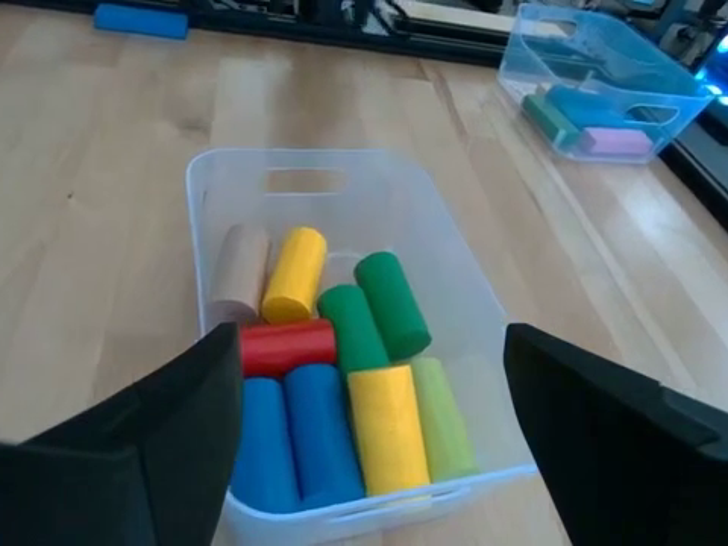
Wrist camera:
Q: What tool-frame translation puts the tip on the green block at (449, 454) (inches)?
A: 1.8 inches right / 4.1 inches down / 3.5 inches forward.
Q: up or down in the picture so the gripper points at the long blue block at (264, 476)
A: Down.
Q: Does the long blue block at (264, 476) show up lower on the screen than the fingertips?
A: Yes.
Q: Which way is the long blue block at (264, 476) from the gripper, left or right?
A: Left.
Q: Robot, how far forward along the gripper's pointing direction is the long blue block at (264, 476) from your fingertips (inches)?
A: 2.7 inches.
